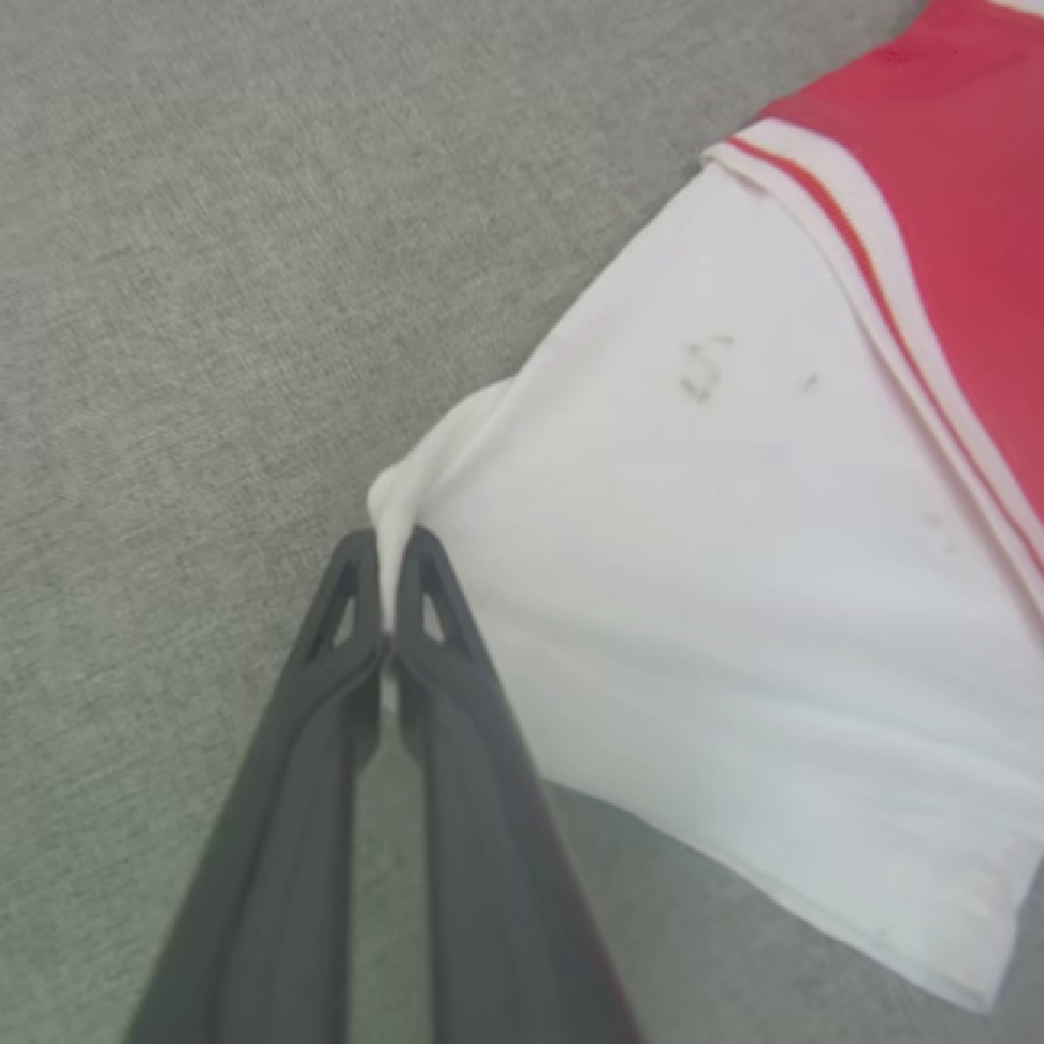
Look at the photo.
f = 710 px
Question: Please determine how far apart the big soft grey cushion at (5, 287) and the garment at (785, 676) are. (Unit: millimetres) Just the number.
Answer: 169

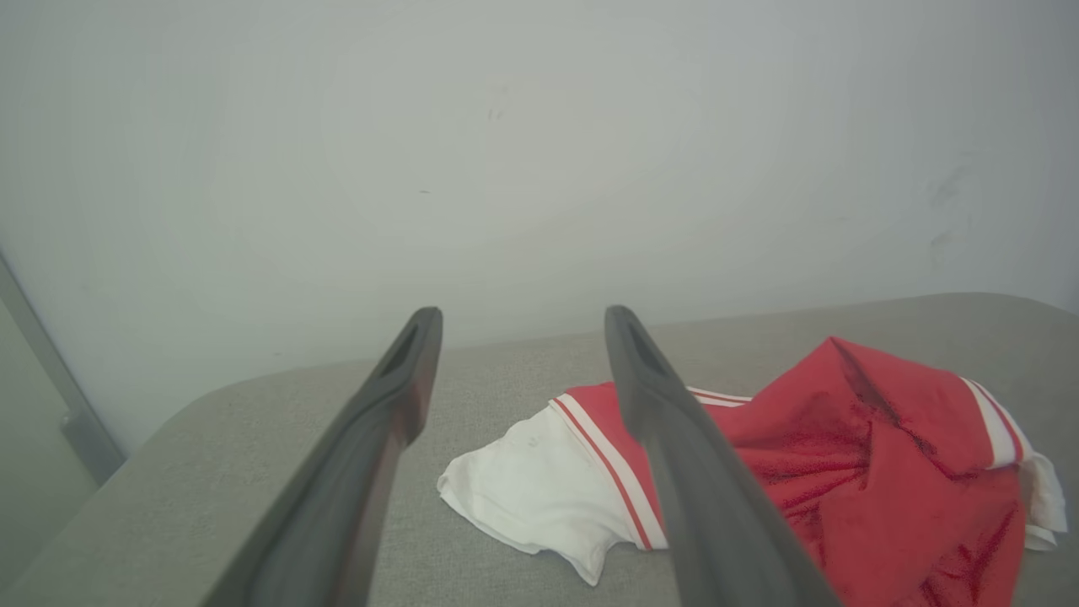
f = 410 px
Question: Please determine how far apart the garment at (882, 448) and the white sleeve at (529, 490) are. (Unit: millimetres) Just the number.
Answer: 212

